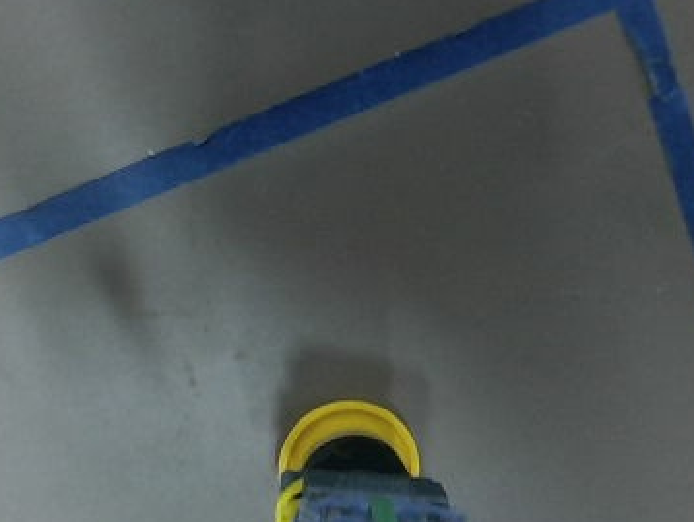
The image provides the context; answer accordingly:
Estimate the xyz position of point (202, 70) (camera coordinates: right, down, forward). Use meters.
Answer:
(-0.037, -0.048, 0.230)

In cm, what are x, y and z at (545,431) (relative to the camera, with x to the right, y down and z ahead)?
(5.5, 4.8, 25.7)

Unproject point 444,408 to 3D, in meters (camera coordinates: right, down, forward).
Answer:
(0.027, 0.041, 0.254)

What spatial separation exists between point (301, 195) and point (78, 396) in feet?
0.270

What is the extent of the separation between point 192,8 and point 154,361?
0.307 feet

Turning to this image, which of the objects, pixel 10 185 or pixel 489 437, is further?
pixel 489 437

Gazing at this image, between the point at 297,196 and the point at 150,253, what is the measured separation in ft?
0.137

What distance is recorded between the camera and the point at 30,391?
243 mm

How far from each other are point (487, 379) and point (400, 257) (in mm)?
43

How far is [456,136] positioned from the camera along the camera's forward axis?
238 millimetres

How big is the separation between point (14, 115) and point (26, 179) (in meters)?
0.017

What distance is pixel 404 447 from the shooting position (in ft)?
0.806

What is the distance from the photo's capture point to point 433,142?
0.781 ft

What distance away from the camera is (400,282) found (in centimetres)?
24.5

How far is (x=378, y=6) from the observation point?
230 mm

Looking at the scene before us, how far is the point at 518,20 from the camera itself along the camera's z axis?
9.17 inches

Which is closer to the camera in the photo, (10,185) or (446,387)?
(10,185)

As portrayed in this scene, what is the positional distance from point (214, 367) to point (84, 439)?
42 millimetres

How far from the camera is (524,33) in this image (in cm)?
23.4

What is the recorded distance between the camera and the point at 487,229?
0.244 metres
